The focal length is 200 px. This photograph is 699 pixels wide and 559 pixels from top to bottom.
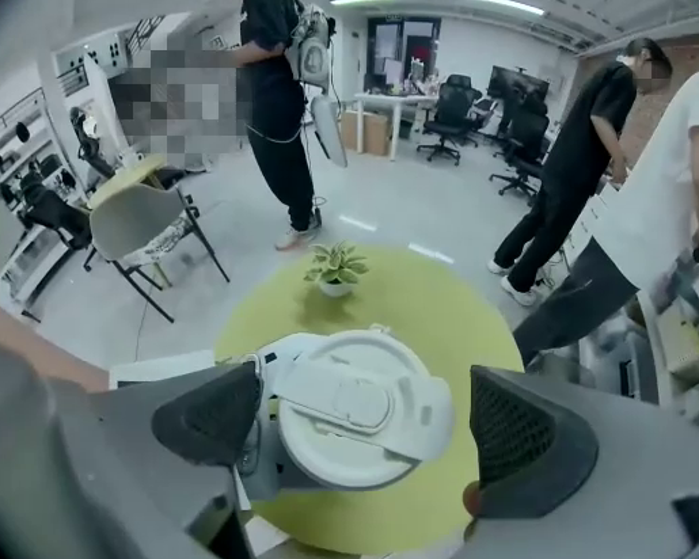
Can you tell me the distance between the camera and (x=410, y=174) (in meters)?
2.069

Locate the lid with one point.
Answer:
[334,394]

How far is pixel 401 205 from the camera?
1.691m

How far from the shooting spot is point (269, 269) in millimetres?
1280

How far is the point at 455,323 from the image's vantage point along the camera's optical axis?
30.8 cm

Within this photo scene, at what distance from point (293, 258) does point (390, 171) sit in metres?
1.547

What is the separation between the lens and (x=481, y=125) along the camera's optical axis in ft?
8.728

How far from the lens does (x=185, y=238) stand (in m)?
1.475

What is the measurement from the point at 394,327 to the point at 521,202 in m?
2.630

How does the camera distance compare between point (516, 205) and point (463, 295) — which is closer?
point (463, 295)

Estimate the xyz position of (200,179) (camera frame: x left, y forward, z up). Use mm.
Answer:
(1933, 2144, 1247)

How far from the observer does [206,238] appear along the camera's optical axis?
146.9cm

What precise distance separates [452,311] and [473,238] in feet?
4.740

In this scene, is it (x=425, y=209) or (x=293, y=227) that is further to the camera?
(x=425, y=209)

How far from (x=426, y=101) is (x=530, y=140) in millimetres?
1532

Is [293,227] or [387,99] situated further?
[387,99]

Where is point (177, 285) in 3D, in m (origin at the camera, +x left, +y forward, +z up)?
(1.192, 1.194, -0.055)

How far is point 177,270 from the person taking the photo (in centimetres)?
127.2
